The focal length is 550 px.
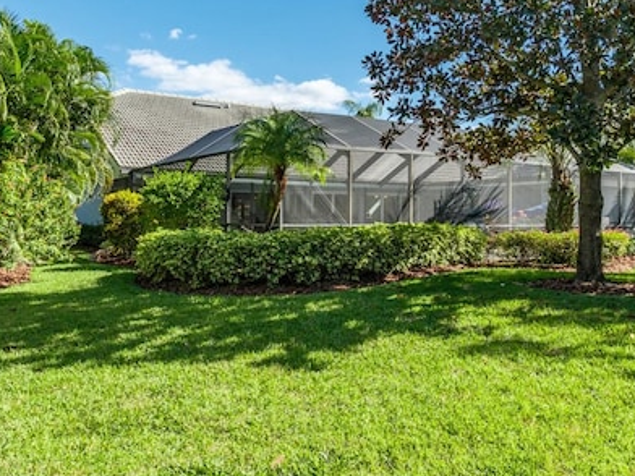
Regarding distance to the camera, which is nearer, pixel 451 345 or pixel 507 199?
pixel 451 345

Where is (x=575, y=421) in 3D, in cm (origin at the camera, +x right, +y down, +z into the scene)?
(169, 120, 360)

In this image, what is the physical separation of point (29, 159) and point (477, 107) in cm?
1009

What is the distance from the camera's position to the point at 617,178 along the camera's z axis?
16408 mm

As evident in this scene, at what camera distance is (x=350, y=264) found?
918 cm

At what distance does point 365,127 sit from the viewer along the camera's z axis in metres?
14.5

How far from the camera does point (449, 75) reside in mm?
8116

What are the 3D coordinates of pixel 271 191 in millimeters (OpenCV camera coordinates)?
(-1013, -1037, 12177)

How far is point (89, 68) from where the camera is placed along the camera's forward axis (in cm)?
1487

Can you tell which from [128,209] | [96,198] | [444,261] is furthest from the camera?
[96,198]

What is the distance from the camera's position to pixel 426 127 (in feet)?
28.2

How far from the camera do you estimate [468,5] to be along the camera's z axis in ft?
22.9

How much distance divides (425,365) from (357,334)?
115 centimetres

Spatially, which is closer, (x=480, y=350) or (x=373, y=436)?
(x=373, y=436)

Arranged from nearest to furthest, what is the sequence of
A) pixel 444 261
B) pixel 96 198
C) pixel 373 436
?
pixel 373 436
pixel 444 261
pixel 96 198

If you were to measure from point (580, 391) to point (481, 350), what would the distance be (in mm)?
1120

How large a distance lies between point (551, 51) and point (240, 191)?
783 centimetres

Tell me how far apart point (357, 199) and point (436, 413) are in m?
9.60

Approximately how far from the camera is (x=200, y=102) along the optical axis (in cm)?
2611

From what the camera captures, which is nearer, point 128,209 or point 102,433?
point 102,433

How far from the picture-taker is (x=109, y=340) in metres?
5.80

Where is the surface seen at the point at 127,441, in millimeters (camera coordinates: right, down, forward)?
(-1164, 1241, 3468)

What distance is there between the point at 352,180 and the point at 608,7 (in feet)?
23.1
